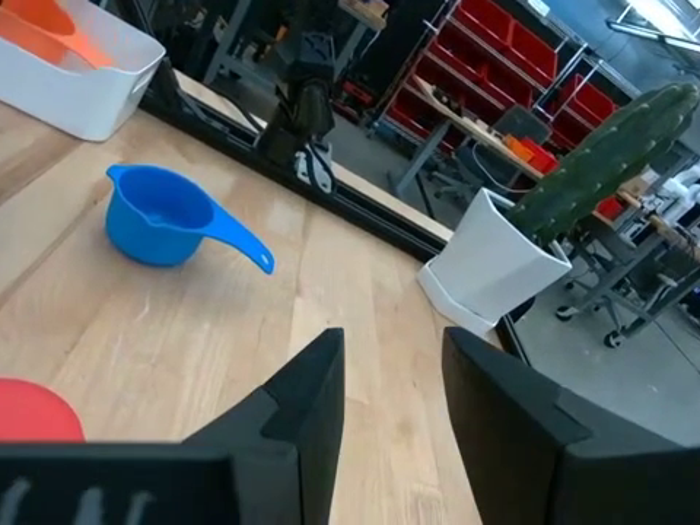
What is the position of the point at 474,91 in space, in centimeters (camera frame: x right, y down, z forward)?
(98.9, -136.1, 374.8)

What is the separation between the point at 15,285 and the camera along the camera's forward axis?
28.5 centimetres

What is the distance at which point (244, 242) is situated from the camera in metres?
0.38

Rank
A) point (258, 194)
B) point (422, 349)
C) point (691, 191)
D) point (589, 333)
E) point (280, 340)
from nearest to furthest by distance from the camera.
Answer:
1. point (280, 340)
2. point (422, 349)
3. point (258, 194)
4. point (691, 191)
5. point (589, 333)

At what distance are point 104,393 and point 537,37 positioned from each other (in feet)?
13.97

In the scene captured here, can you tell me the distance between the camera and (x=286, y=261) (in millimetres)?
477

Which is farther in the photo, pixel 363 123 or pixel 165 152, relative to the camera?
pixel 363 123

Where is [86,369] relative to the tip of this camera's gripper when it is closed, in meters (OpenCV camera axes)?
(-0.163, 0.043, 0.161)

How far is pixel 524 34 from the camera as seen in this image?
11.976ft

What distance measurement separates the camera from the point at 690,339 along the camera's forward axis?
4.81 m

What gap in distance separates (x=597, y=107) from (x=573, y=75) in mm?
354

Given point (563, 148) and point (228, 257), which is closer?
point (228, 257)

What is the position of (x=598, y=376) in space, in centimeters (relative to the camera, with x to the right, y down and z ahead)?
(156.7, 72.3, 296.0)

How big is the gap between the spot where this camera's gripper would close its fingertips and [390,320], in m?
0.40

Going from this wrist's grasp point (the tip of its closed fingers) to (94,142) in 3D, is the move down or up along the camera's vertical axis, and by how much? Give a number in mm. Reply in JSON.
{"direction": "up", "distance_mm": 133}

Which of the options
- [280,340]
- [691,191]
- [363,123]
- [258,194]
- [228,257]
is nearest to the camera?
[280,340]

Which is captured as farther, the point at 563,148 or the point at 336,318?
the point at 563,148

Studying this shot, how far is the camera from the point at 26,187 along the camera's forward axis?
35.1 cm

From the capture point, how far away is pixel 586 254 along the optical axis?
3941mm

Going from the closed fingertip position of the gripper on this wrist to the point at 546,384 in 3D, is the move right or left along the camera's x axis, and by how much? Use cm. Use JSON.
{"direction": "right", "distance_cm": 2.2}

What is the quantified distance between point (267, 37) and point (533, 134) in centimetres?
204.2

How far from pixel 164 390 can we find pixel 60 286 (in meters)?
0.10

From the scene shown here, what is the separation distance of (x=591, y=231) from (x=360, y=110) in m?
2.08

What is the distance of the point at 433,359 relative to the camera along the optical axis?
0.49 metres

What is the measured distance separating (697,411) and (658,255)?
1308mm

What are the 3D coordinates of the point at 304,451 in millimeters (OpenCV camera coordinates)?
(-6, 24, 60)

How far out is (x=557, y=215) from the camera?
52.3cm
